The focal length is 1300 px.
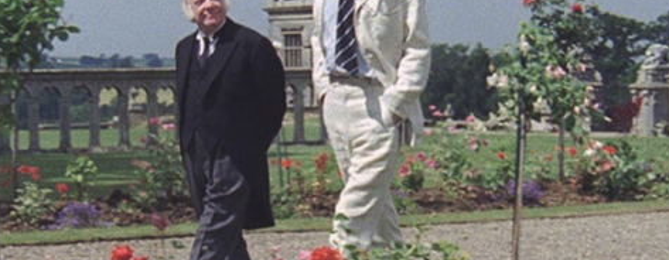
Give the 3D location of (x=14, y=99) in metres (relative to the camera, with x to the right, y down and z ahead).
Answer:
(-1.40, -0.13, 5.73)

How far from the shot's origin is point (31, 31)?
5.38 m

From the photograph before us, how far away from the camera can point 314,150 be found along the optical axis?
22.6m

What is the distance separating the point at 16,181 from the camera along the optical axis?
474 inches

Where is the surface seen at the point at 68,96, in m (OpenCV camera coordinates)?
(-4.16, -0.52, 20.42)

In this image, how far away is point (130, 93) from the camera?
68.1 feet

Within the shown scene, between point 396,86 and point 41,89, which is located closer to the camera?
point 396,86

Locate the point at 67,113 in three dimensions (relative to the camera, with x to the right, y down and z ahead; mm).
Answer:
(-4228, -258, 20641)

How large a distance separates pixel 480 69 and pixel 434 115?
24.5 m

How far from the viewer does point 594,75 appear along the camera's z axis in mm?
26747

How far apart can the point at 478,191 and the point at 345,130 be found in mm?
7890

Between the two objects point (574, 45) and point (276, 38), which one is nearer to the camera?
point (574, 45)

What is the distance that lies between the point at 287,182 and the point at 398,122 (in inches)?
281

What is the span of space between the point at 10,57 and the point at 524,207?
26.7 ft

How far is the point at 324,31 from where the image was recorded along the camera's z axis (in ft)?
19.0

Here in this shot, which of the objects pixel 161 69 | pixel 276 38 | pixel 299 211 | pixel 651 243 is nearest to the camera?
pixel 651 243

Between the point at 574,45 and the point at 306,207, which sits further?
the point at 306,207

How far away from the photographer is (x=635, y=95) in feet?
97.2

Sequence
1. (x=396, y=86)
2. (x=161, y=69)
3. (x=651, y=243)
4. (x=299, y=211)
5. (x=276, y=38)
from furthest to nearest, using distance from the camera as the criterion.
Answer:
(x=276, y=38) > (x=161, y=69) > (x=299, y=211) > (x=651, y=243) > (x=396, y=86)

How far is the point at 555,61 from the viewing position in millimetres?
5807

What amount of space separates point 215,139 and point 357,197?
834mm

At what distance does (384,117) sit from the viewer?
5574mm

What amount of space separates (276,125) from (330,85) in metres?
0.68
